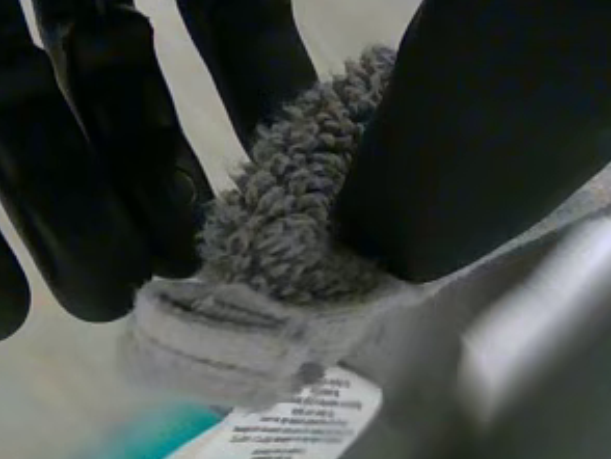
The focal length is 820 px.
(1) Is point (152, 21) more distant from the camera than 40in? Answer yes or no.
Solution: no
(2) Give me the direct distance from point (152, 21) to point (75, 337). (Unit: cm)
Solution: The distance separating point (152, 21) and point (75, 337) is roughly 23.0cm.
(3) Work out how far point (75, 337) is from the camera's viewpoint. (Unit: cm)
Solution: Along the camera's viewing axis, point (75, 337) is 56.6cm out.
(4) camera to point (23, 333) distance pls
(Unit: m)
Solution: Point (23, 333) appears at a camera distance of 0.556m.
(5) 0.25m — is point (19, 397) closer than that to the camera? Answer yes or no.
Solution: no
